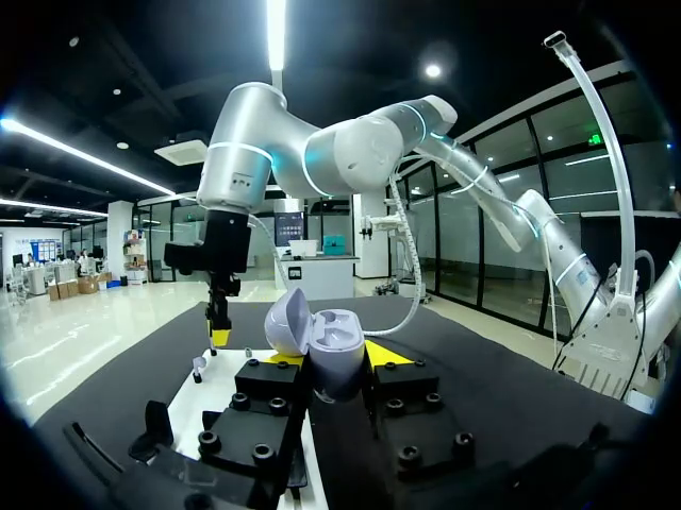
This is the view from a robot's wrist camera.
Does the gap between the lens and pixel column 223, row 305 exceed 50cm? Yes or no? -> No
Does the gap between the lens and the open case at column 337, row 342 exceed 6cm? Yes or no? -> Yes
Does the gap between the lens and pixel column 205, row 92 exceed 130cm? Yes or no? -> Yes
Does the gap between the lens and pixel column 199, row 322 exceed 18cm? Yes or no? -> Yes
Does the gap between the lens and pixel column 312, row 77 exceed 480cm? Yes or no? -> No
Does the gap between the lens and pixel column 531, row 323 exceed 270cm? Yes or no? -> No
